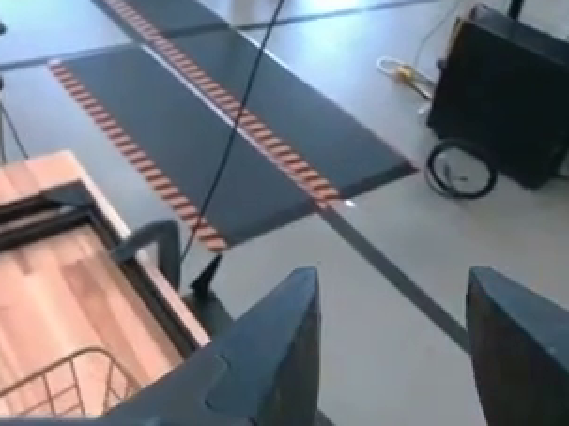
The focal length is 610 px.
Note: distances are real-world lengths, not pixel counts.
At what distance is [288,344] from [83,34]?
3316 mm

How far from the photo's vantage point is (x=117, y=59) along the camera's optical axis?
2.960m

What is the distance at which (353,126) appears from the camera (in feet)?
9.027

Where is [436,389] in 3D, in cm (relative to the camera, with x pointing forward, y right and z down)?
(173.0, 43.8, 50.3)

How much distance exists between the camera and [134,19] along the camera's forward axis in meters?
3.302

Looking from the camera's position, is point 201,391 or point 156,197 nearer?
point 201,391

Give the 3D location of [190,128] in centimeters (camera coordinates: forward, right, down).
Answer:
(258.7, -38.4, -35.6)

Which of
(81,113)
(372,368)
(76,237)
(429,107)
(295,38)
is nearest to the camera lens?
(76,237)

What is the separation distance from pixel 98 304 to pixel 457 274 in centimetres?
155.0

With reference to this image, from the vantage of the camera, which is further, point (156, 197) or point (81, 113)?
point (81, 113)

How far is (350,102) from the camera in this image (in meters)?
2.927

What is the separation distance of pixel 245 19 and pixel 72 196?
9.161 ft

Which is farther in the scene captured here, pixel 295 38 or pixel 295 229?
pixel 295 38

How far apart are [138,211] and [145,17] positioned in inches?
62.63

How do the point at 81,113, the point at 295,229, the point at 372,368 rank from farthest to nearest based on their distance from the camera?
the point at 81,113 → the point at 295,229 → the point at 372,368

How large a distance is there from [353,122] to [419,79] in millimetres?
613

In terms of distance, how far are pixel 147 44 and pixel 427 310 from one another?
2.005m

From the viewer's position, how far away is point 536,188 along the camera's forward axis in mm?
2534

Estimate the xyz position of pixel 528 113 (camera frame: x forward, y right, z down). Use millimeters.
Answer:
(2378, 994, -404)

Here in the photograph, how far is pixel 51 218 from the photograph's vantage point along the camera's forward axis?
2.921ft

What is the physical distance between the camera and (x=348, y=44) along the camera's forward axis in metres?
3.404

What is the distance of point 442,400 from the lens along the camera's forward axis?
67.08 inches

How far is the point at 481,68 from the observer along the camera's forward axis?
7.962 feet
